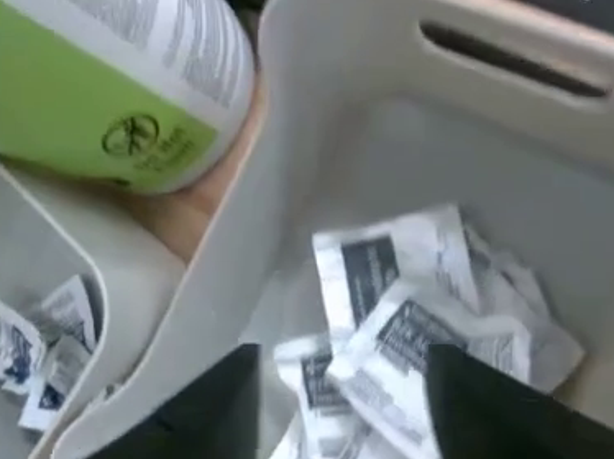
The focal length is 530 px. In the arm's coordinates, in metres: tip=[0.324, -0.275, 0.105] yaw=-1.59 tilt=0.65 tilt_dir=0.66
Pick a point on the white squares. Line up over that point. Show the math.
White squares: pixel (412, 363)
Where the gripper would land: (449, 351)
Gap right in the image ≈ -0.009 m
Gap up in the image ≈ -0.004 m
Image right, in the arm's axes = (cos(yaw), sin(yaw)) = (cos(-1.59), sin(-1.59)) = (-0.019, -1.000)
Image up, in the arm's axes = (-sin(yaw), cos(yaw)) = (1.000, -0.019)
Move = gap right × image right + gap up × image up = -0.009 × (-0.019, -1.000) + (-0.004) × (1.000, -0.019) = (-0.004, 0.009) m
New position = tip + move = (0.324, -0.275) + (-0.004, 0.009) = (0.320, -0.266) m
Distance to move = √((-0.004)² + 0.009²) = 0.010 m
Already lined up (within 0.02 m)? 0.010 < 0.02, so yes
